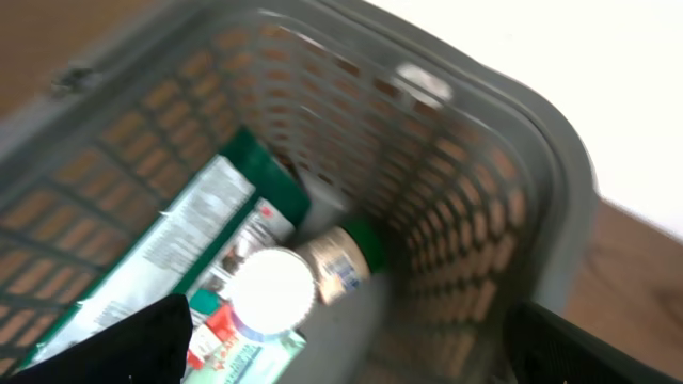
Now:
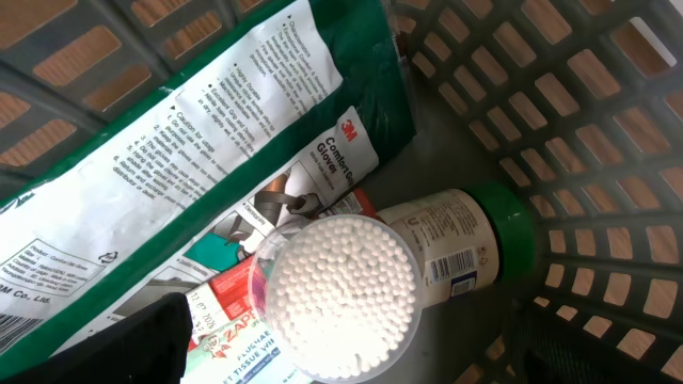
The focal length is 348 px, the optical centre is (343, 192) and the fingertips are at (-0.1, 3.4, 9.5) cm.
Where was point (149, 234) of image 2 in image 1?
[164, 291]
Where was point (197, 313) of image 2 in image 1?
[200, 341]
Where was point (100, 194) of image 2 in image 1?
[138, 272]
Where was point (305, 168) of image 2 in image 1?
[246, 238]
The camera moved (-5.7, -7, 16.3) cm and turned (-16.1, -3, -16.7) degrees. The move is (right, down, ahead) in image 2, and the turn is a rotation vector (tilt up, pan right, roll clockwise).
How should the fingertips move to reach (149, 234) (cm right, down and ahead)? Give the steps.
In image 1: (164, 291)
Lens distortion: small
With the camera's turn undone = (164, 291) rotated by (16.1, 3, 16.7) degrees = (183, 141)
Shift in y = 141 - 234 = -93 px
Pixels from centre = 141 - 192 = -51 px
Depth = (focal length * move down - pixels from centre * move ahead) / shift = (348 * (-7) - (-51) * 16.3) / (-93) = (-2436 - (-831.3)) / (-93) = -1604.7 / (-93) = 17.3 cm
Right of the camera = (x - centre x) * depth / focal length = (149 - 343) * 17.3 / 348 = -9.6 cm
Down from the camera = (y - centre y) * depth / focal length = (234 - 192) * 17.3 / 348 = 2.1 cm
From the fingertips = (right, down, depth) - fingertips = (-9.6, 2.1, 17.3) - (-0.1, 3.4, 9.5) = (-9.5, -1.3, 7.8) cm
Is that point where the fingertips would close? no
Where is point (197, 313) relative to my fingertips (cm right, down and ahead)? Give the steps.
In image 1: (200, 341)
Lens distortion: small
With the camera's turn undone = (200, 341) rotated by (16.1, 3, 16.7) degrees = (208, 195)
Shift in y = 195 - 313 = -118 px
Pixels from centre = 195 - 192 = 3 px
Depth = (focal length * move down - pixels from centre * move ahead) / shift = (348 * (-7) - 3 * 16.3) / (-118) = (-2436 - 48.9) / (-118) = -2484.9 / (-118) = 21.1 cm
Right of the camera = (x - centre x) * depth / focal length = (197 - 343) * 21.1 / 348 = -8.9 cm
Down from the camera = (y - centre y) * depth / focal length = (313 - 192) * 21.1 / 348 = 7.3 cm
From the fingertips = (right, down, depth) - fingertips = (-8.9, 7.3, 21.1) - (-0.1, 3.4, 9.5) = (-8.8, 3.9, 11.6) cm
Is that point where the fingertips would close? no
